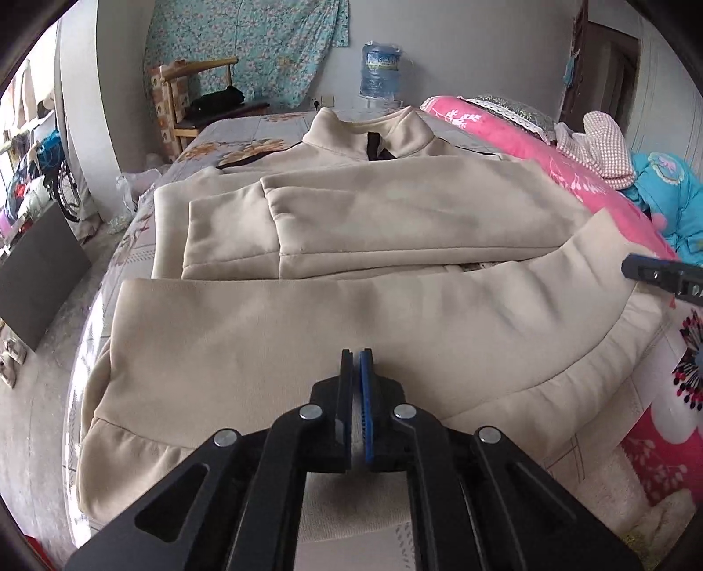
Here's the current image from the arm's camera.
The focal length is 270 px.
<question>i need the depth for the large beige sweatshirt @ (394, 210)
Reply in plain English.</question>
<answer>Maybe 189 millimetres.</answer>
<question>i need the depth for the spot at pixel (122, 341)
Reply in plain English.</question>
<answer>Maybe 108 millimetres.</answer>
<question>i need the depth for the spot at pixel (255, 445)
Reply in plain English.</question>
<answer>Maybe 68 millimetres.</answer>
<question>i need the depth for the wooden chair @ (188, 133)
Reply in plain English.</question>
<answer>Maybe 871 millimetres.</answer>
